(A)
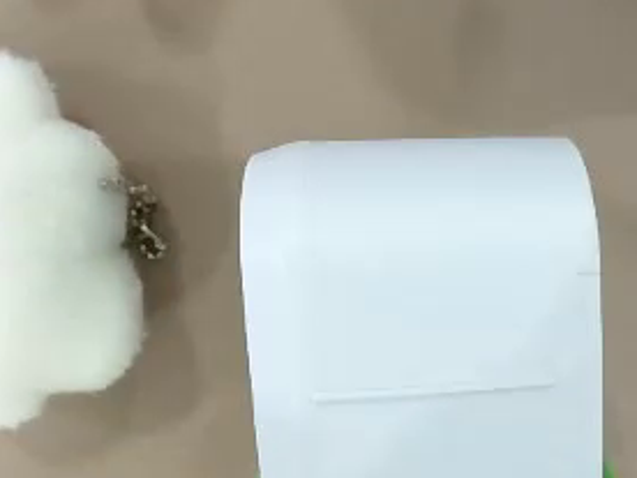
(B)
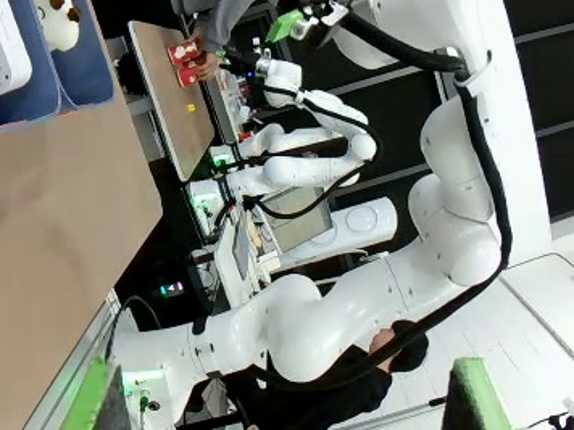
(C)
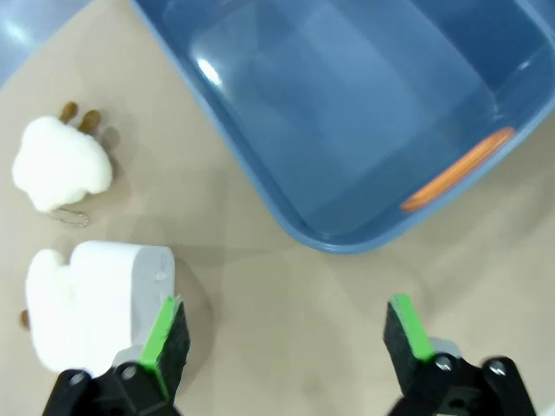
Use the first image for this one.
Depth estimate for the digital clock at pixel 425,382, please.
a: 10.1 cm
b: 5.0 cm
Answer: a
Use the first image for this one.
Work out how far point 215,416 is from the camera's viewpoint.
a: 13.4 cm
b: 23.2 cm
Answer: b
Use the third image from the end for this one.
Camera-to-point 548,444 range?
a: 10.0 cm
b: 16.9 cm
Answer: a
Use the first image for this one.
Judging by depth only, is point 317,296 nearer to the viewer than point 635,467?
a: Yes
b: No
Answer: a
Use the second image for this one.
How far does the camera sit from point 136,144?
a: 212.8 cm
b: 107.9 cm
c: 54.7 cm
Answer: b
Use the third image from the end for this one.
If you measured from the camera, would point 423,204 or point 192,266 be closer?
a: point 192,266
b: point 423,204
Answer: b
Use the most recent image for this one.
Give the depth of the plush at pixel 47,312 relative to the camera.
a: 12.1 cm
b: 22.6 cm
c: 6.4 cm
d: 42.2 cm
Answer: b
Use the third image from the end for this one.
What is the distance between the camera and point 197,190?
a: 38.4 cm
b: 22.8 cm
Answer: b
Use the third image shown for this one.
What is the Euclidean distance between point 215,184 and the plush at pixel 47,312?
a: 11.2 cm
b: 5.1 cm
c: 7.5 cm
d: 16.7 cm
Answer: d
